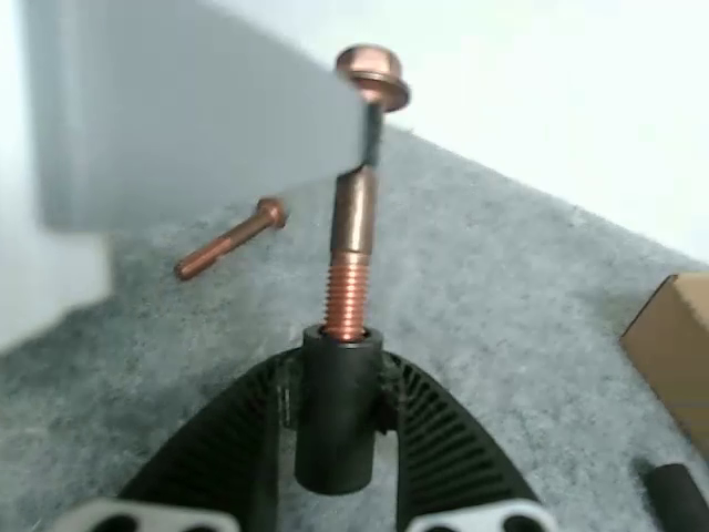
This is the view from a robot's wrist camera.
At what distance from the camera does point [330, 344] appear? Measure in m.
roughly 0.104 meters
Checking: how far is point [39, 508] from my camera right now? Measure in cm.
roughly 14.9 centimeters
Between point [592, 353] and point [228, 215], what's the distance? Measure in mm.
roughly 214 millimeters
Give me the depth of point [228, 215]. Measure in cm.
roughly 28.6 centimeters
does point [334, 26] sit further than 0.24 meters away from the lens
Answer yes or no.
yes
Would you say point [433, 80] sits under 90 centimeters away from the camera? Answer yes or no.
yes
